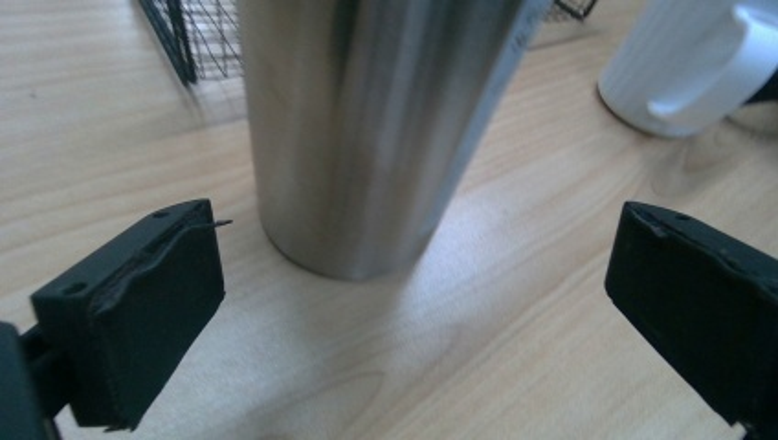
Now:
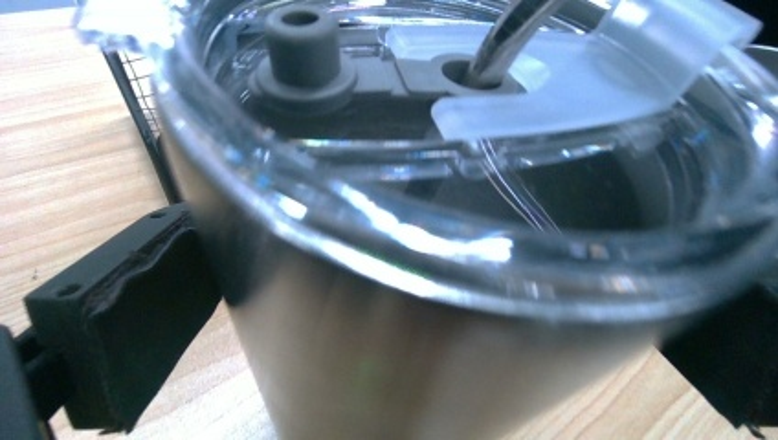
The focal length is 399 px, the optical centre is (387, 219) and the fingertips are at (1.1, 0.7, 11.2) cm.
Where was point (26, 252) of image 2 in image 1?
[24, 76]
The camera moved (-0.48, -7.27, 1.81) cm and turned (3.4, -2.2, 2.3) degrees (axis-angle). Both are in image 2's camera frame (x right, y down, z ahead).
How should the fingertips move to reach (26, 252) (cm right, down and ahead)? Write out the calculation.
Same point in image 1: (24, 76)
Lens distortion: small
Corrected for the turn = (24, 76) rotated by (-3.4, 2.2, -2.3) degrees = (52, 120)
Parallax in y = 120 − 252 = -132 px
Pixels from centre = 120 − 219 = -99 px
Depth = (focal length × move down − pixels from centre × move ahead) ÷ parallax = (399 × (-7.27) − (-99) × 1.81) ÷ (-132) = (-2900.73 − (-179.19)) ÷ (-132) = -2721.54 ÷ (-132) = 20.6 cm
Right of the camera ≈ -18.8 cm
Down from the camera ≈ 1.7 cm
From the fingertips = (right, down, depth) − fingertips = (-18.8, 1.7, 20.6) − (1.1, 0.7, 11.2) = (-19.9, 1.0, 9.4) cm
Between the fingers? no
